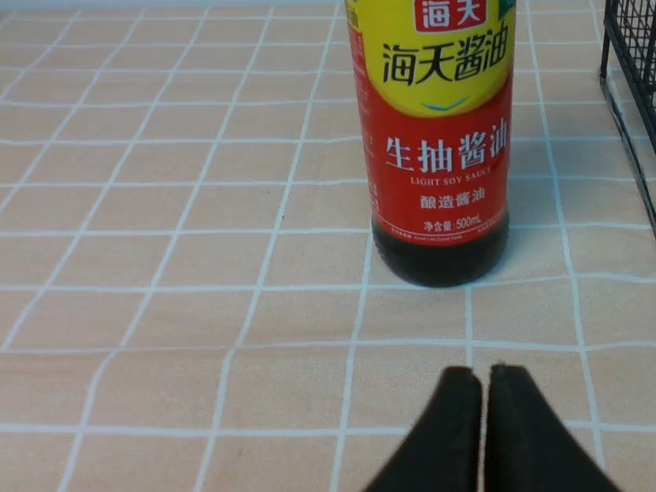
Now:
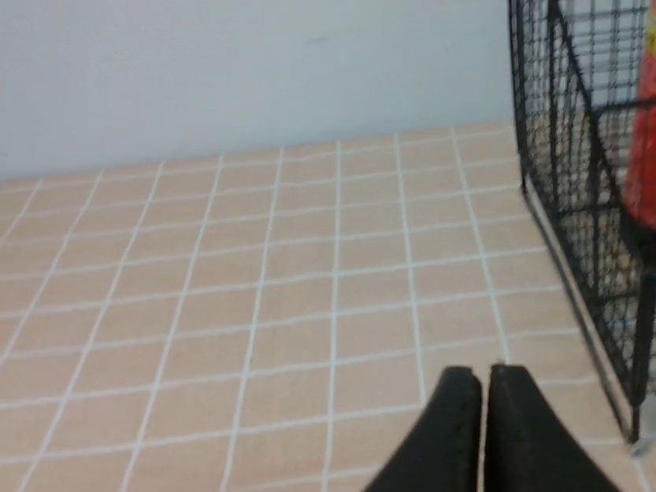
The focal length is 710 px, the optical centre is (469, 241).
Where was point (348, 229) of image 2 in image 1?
hidden
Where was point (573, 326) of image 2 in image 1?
[644, 222]
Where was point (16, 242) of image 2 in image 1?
[50, 69]
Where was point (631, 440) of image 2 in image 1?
out of view
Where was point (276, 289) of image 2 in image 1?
[319, 146]
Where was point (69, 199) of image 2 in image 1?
[109, 33]
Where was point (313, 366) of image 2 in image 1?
[352, 229]
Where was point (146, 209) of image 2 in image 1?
[188, 51]
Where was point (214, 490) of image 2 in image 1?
[234, 340]
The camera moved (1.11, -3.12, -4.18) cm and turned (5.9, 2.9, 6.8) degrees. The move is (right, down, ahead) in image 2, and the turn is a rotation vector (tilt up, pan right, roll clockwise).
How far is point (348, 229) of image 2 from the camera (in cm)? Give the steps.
In image 1: hidden, so can't triangulate
Estimated depth ≈ 49.7 cm
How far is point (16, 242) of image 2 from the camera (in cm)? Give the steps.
In image 1: (50, 69)
Lens distortion: small
With the camera's turn undone = (50, 69) rotated by (-5.9, -2.9, -6.8) degrees = (-6, 194)
Shift in y = 194 - 242 = -48 px
Pixels from centre = 194 - 241 = -47 px
Depth = (focal length × move down - pixels from centre × move ahead) / shift = (710 × (-3.12) - (-47) × (-4.18)) / (-48) = (-2215.2 - 196.46) / (-48) = -2411.66 / (-48) = 50.2 cm
